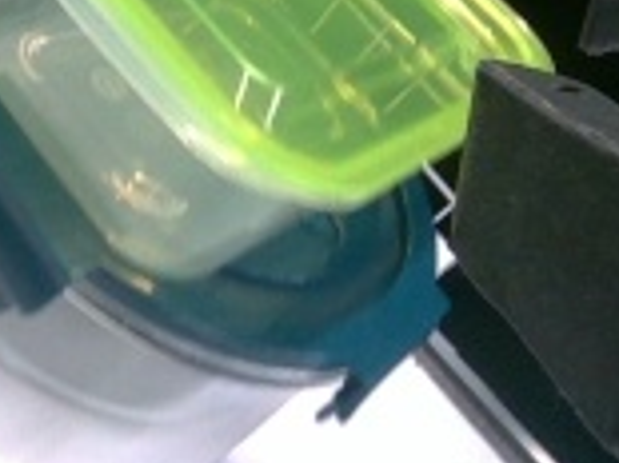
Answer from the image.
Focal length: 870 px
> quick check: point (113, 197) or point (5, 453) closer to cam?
Point (113, 197)
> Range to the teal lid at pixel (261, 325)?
~191 millimeters
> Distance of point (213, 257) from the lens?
~183 millimeters
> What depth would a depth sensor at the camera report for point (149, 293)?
~176 millimeters
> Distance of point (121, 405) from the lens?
~223 millimeters
